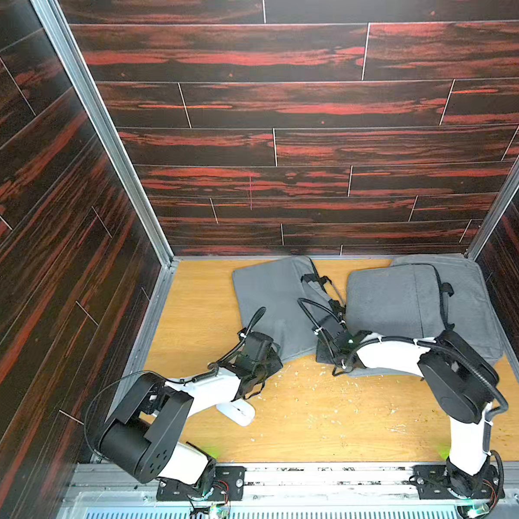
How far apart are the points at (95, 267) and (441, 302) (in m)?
0.972
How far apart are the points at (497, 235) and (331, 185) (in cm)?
60.8
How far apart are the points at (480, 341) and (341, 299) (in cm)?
43.6
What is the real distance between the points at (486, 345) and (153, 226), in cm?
113.1
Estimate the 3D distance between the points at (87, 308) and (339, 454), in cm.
74.1
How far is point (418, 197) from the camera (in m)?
1.036
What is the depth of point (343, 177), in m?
0.972
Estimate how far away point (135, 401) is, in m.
0.465
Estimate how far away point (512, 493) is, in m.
0.735
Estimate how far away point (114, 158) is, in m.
0.915
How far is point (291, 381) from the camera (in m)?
0.911
